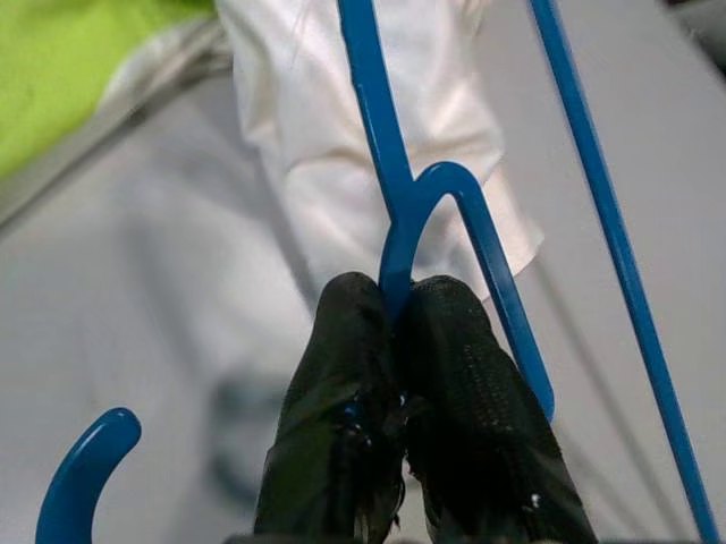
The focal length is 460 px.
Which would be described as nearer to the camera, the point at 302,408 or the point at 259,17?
the point at 302,408

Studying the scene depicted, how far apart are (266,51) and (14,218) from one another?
9.8 centimetres

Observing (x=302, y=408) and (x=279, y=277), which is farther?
(x=279, y=277)

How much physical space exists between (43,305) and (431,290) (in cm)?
12.3

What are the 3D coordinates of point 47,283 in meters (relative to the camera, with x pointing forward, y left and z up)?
(0.140, 0.098, -0.005)

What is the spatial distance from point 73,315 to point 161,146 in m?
0.070

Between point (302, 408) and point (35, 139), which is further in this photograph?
point (35, 139)

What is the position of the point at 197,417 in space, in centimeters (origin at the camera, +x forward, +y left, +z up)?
(13.9, 5.1, -4.6)

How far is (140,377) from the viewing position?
0.454 feet

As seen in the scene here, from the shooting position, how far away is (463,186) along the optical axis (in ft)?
0.331

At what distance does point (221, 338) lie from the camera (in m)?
0.152

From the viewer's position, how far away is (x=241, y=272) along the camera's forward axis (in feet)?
0.535

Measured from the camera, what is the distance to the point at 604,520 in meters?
0.175

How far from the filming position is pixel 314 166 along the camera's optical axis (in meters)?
0.166

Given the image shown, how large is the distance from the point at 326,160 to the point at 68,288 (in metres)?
0.094

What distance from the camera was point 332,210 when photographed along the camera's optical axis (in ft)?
0.552

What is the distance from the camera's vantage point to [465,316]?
7.5cm

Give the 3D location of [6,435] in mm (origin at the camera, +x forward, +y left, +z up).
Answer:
(119, 93, -44)

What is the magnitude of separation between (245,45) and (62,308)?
0.107m

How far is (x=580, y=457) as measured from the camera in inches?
7.20

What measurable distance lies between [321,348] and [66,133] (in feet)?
0.467
